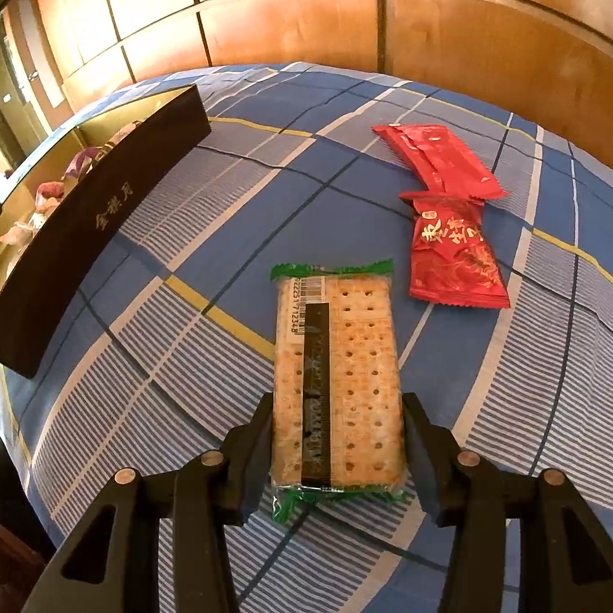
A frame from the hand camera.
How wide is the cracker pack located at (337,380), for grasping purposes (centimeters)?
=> 4.6cm.
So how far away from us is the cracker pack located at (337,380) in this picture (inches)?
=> 4.2in.
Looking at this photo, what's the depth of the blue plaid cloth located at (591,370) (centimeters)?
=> 12.2cm.
